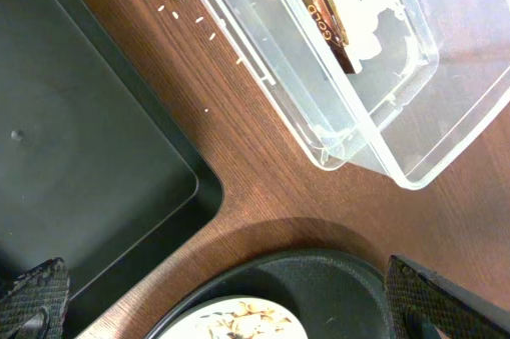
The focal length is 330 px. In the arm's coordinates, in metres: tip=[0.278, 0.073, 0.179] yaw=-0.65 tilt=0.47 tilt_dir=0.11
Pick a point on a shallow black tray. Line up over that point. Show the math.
Shallow black tray: pixel (60, 170)
Where the gripper would land: (148, 170)
Gap right in the image ≈ -0.067 m
Gap up in the image ≈ 0.003 m
Image right, in the arm's axes = (cos(yaw), sin(yaw)) = (cos(-0.65), sin(-0.65)) = (0.796, -0.605)
Image up, in the arm's axes = (-sin(yaw), cos(yaw)) = (0.605, 0.796)
Move = gap right × image right + gap up × image up = -0.067 × (0.796, -0.605) + 0.003 × (0.605, 0.796) = (-0.052, 0.043) m
New position = tip + move = (0.278, 0.073) + (-0.052, 0.043) = (0.226, 0.116) m
Length of the move = √((-0.052)² + 0.043²) = 0.067 m
Already lined up (within 0.02 m)? 0.067 ≥ 0.02, so no
